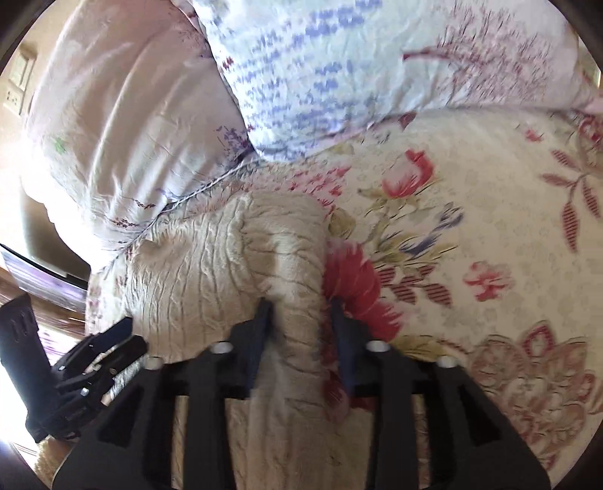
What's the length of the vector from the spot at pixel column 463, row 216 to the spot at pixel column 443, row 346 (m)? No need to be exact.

Around 0.07 m

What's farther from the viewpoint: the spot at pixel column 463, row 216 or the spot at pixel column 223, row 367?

The spot at pixel column 463, row 216

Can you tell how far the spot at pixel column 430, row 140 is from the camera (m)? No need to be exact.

Around 0.14 m

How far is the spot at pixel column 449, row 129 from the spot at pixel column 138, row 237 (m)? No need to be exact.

Around 0.37 m

